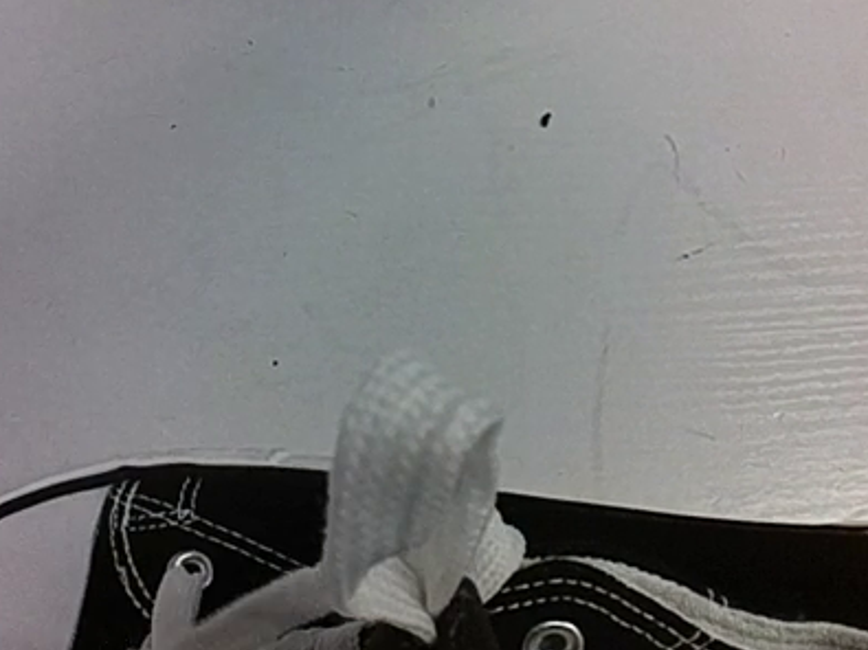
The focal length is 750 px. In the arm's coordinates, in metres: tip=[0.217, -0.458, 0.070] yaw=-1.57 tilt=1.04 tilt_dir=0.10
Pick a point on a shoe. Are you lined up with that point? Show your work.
Shoe: at (247, 633)
Where the gripper would land if lowered straight down: (497, 626)
Gap right in the picture ≈ -0.039 m
Gap up in the picture ≈ -0.005 m
Picture right, in the arm's axes = (cos(yaw), sin(yaw)) = (cos(-1.57), sin(-1.57)) = (0.001, -1.000)
Picture up, in the arm's axes = (-sin(yaw), cos(yaw)) = (1.000, 0.001)
Move = gap right · picture right + gap up · picture up = -0.039 · (0.001, -1.000) + (-0.005) · (1.000, 0.001) = (-0.005, 0.039) m
New position = tip + move = (0.217, -0.458) + (-0.005, 0.039) = (0.212, -0.419) m
Length of the move = √((-0.005)² + 0.039²) = 0.039 m
Lined up (within 0.02 m)? 0.039 ≥ 0.02, so no
